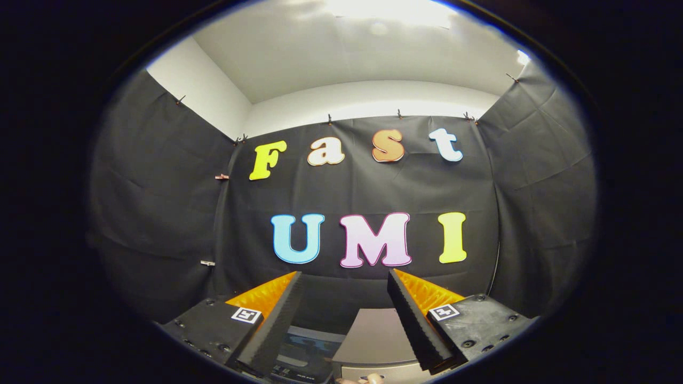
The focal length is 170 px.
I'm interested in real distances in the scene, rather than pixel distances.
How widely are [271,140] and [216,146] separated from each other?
18.34 inches

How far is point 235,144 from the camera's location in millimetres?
1247

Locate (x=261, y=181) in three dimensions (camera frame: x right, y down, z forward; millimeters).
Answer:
(-560, -134, 1059)

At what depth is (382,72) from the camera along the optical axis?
181.8 centimetres

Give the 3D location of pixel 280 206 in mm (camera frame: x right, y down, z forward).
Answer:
(-381, 50, 969)

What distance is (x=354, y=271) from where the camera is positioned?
30.79 inches

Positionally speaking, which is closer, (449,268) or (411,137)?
(449,268)

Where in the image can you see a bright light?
[384,10]

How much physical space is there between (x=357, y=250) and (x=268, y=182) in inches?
28.69

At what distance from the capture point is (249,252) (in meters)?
0.896

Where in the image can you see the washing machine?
(376, 336)

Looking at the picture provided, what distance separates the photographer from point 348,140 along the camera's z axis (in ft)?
3.513

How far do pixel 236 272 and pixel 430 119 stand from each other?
1793 mm

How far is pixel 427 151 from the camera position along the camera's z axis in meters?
0.952

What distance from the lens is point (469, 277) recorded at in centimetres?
65.0

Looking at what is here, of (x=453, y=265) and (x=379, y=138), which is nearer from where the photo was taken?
(x=453, y=265)

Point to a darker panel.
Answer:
(307,349)

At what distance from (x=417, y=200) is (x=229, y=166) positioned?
1.379m

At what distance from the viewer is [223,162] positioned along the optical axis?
3.628 ft

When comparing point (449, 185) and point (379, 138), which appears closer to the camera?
point (449, 185)
